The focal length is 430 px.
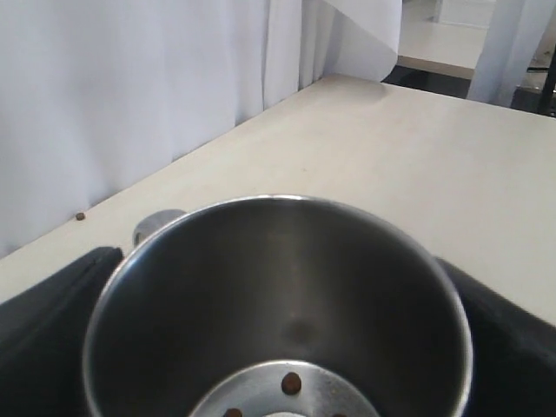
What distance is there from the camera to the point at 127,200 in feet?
1.361

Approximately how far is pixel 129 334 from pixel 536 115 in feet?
2.376

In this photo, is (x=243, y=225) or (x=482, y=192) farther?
(x=482, y=192)

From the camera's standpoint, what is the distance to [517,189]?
46.4 centimetres

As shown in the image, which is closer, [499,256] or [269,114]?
[499,256]

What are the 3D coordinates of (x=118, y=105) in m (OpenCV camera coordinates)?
(-0.147, -0.077, 0.400)

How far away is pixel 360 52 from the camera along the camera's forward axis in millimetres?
754

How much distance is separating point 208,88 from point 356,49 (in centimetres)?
35.6

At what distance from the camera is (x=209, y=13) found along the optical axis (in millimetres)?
473

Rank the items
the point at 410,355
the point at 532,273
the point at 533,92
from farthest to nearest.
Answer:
the point at 533,92
the point at 532,273
the point at 410,355

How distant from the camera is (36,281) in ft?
1.040

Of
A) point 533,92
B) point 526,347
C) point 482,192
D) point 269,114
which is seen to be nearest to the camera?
point 526,347

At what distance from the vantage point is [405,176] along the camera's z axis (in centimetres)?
47.9

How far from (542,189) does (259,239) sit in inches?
17.97

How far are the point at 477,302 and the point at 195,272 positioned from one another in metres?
0.067

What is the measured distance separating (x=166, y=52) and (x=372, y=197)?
10.06 inches

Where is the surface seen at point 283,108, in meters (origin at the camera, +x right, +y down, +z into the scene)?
(0.011, -0.122, 0.647)

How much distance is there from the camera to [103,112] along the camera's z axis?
15.28 inches

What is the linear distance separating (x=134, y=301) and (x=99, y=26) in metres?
0.325

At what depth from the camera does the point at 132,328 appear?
0.101 m

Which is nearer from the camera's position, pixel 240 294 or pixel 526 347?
pixel 526 347

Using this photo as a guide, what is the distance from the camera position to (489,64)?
81.9 cm

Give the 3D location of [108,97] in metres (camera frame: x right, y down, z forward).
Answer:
(-0.151, -0.082, 0.387)
